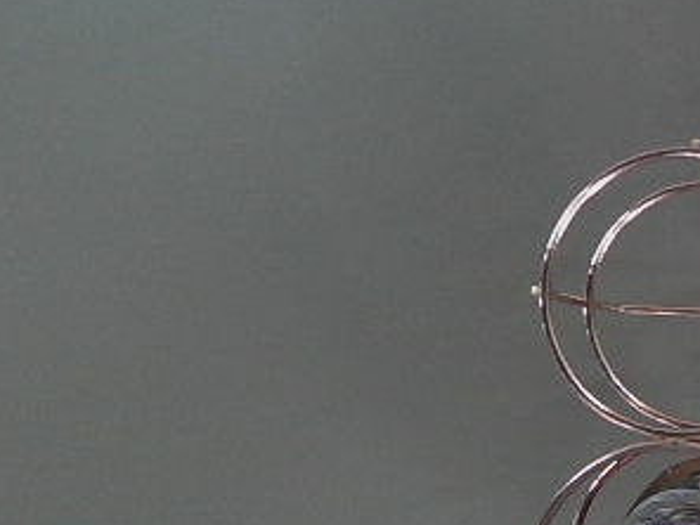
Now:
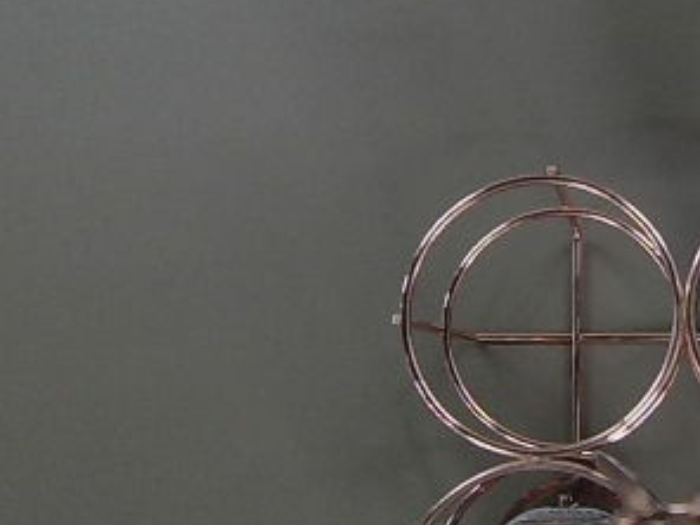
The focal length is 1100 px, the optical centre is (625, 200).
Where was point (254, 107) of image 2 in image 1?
out of view
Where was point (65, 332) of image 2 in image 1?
[406, 42]
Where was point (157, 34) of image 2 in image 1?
out of view
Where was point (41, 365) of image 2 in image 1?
[394, 74]
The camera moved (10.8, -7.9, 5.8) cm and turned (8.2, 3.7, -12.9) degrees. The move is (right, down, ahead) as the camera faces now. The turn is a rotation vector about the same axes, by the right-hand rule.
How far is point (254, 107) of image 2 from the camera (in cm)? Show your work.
Same point in image 1: out of view, so can't triangulate
Depth by eye ≈ 47.1 cm
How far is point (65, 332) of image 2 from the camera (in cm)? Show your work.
Same point in image 1: (406, 42)
Lens distortion: small
With the camera's turn undone = (406, 42) rotated by (-8.2, -3.7, 12.9) degrees = (359, 145)
Parallax in x = 359 − 65 = 294 px
Pixels from centre = 359 − 625 = -266 px
Depth = (focal length × move right − pixels from centre × move ahead) ÷ parallax = (1100 × 10.8 − (-266) × 5.8) ÷ 294 = (11880 − (-1542.8)) ÷ 294 = 13422.8 ÷ 294 = 45.7 cm
